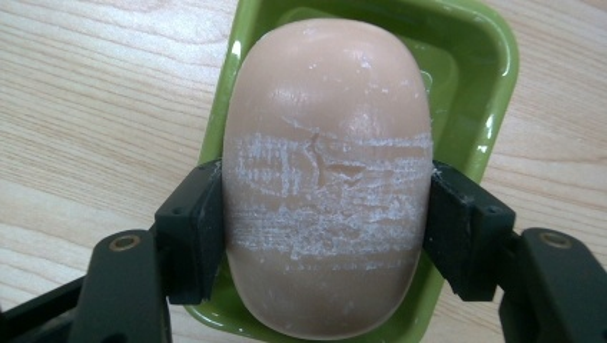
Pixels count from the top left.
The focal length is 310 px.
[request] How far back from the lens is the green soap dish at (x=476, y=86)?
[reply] about 11.1cm
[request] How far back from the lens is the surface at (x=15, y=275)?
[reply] about 14.3cm
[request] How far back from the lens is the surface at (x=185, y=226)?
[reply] about 6.7cm
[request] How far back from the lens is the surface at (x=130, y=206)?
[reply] about 14.0cm
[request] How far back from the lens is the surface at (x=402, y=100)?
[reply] about 7.6cm
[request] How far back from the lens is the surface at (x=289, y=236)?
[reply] about 7.8cm
